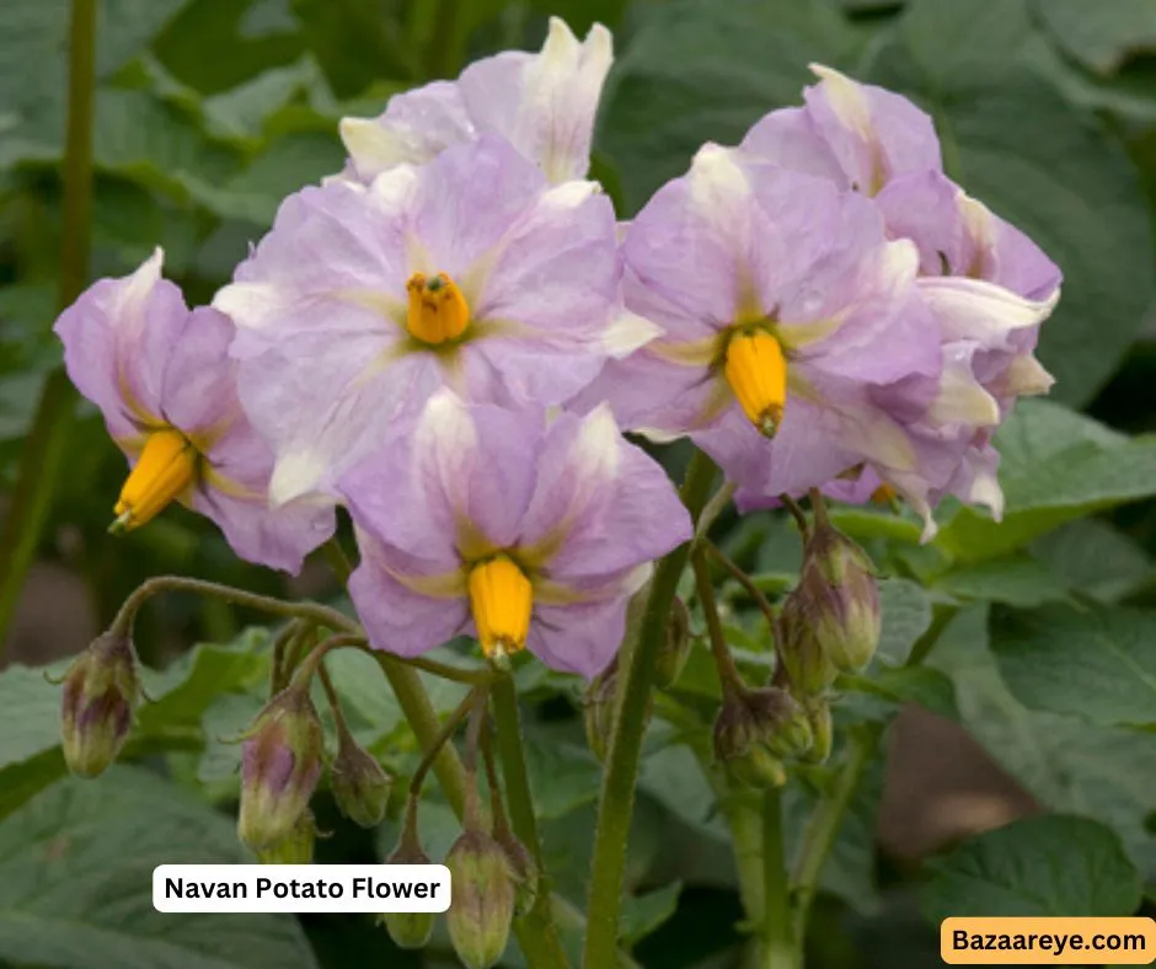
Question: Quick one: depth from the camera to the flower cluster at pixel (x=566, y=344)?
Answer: Approx. 25.6cm.

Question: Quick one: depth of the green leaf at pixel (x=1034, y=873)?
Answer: Approx. 33.9cm.

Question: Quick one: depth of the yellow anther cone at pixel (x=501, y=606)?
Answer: Approx. 25.2cm.

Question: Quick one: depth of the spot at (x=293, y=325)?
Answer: Approx. 25.8cm.

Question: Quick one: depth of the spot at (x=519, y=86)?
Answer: Approx. 28.5cm.

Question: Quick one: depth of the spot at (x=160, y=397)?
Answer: Approx. 26.8cm.

